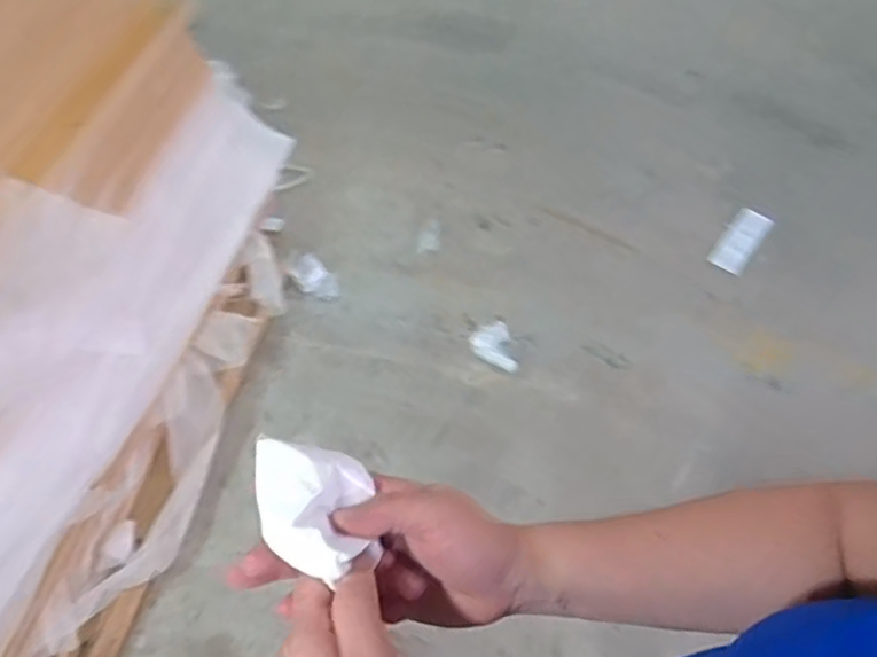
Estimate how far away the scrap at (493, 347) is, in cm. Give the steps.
Edge pixels: (496, 320), (511, 373)
True span ≈ 13.0 cm
Apparent span = √((511 - 496)² + (373 - 320)²) = 55 px
Focal length ≈ 710 px
Depth = focal length × true span / apparent span = 710 × 13.0 / 55 = 167.8 cm
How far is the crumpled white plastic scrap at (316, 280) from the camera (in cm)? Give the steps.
Edge pixels: (295, 259), (332, 300)
True span ≈ 13.7 cm
Apparent span = √((332 - 295)² + (300 - 259)²) = 55 px
Depth = focal length × true span / apparent span = 710 × 13.7 / 55 = 176.9 cm
